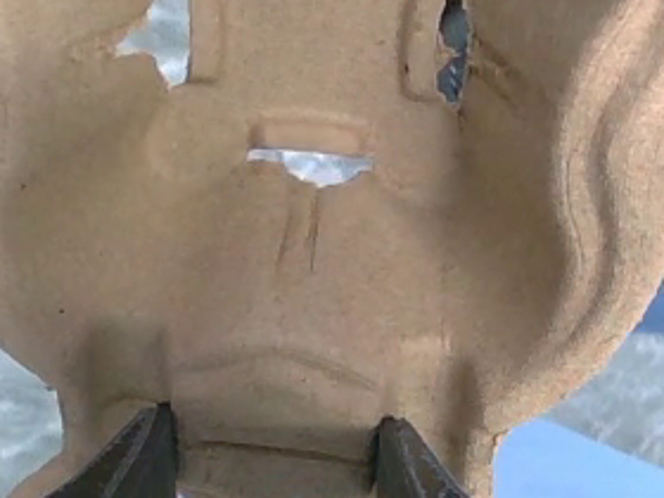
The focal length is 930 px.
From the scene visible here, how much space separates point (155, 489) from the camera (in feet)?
0.368

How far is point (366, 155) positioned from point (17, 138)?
59mm

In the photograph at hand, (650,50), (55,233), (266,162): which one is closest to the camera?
(650,50)

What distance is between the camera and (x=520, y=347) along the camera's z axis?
0.135m

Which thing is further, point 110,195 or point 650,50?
point 110,195

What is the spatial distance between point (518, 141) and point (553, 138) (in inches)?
0.53

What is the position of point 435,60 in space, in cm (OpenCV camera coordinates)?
(1.7, -3.0, 15.3)

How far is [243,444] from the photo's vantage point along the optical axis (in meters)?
0.146

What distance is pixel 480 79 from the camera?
14.7 centimetres

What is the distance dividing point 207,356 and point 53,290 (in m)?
0.025

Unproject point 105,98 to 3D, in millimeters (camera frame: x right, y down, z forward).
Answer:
(-36, -24, 149)

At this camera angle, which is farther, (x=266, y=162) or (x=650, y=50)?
(x=266, y=162)

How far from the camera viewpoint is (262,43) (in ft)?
0.519

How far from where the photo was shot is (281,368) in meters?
0.140

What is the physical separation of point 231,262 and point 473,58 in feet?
0.164

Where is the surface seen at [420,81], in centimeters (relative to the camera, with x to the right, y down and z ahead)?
(1.4, -2.7, 15.5)

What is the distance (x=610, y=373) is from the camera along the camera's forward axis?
2.323ft

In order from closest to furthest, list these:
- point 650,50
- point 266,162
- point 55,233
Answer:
point 650,50, point 55,233, point 266,162

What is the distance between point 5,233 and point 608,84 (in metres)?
0.084

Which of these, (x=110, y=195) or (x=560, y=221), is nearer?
(x=560, y=221)

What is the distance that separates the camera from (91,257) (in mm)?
146

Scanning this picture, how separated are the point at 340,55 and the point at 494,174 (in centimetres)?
3.3

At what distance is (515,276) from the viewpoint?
0.457ft
